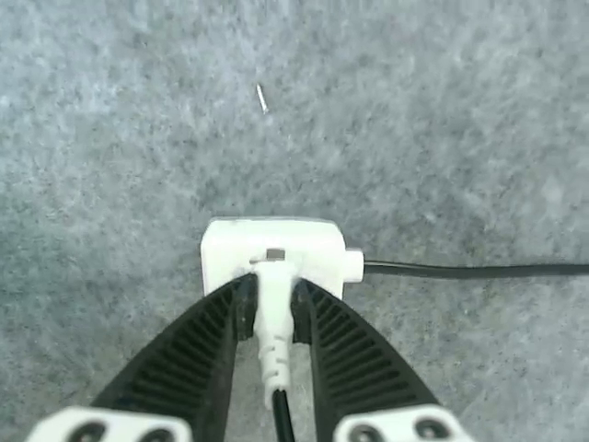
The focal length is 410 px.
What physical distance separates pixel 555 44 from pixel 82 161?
6.41 inches

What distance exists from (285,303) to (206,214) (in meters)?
0.048

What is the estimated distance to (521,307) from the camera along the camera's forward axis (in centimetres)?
16.8

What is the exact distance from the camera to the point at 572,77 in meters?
0.138

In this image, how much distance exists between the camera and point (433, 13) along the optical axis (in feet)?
0.432

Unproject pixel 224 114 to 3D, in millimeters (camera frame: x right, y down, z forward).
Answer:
(-28, -37, 144)

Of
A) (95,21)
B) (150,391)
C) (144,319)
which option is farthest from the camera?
(144,319)

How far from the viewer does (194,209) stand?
15.0 cm

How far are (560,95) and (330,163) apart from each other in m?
0.080

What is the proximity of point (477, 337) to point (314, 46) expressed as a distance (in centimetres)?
13.1

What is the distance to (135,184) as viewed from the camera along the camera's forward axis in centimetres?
14.8

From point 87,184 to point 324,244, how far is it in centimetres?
8.7

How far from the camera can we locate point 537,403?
0.190 metres

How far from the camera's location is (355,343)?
10.0 centimetres

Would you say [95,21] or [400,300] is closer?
[95,21]

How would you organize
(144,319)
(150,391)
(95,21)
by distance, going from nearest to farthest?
(150,391)
(95,21)
(144,319)

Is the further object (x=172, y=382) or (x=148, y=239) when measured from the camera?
(x=148, y=239)

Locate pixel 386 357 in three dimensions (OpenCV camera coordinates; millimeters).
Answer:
(19, 31, 95)

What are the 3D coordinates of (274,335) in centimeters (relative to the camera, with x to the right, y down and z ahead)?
(-0.8, 3.3, 12.0)

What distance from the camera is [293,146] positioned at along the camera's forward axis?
0.478ft

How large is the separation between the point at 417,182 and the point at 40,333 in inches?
6.10

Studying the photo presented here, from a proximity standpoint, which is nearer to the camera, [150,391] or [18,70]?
[150,391]

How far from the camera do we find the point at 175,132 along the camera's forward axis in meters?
0.145
